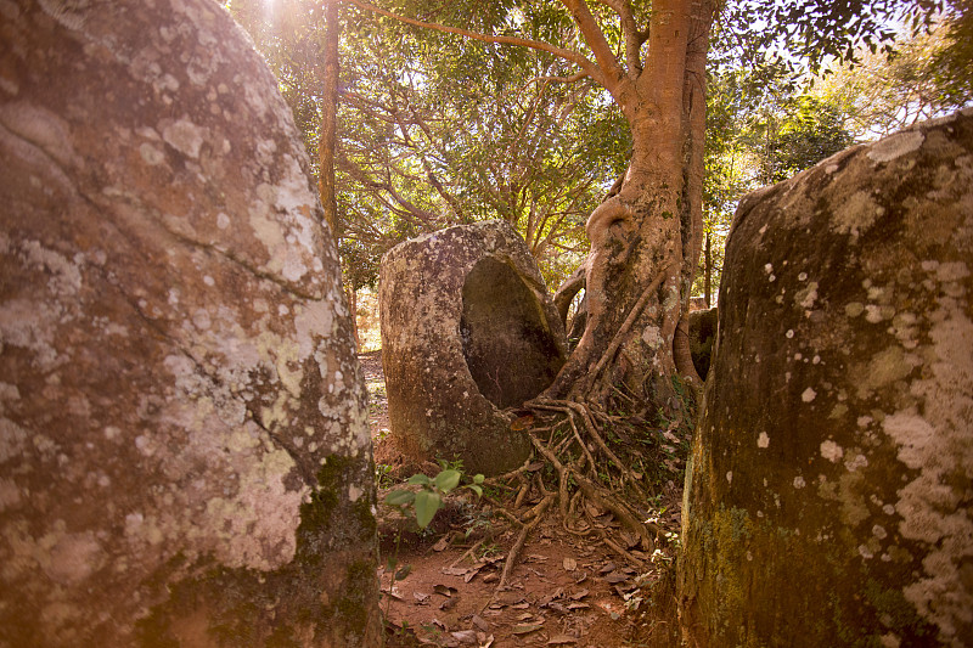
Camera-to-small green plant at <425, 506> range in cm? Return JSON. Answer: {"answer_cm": 183}
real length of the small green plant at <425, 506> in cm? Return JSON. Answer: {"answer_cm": 49}
